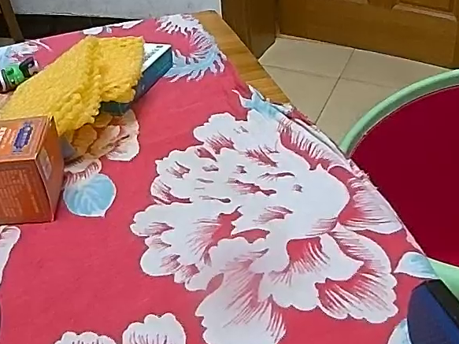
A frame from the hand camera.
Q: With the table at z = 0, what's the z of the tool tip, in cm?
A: 7.4 cm.
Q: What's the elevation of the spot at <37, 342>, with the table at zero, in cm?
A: 0.0 cm.
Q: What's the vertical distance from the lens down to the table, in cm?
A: 17.7 cm.
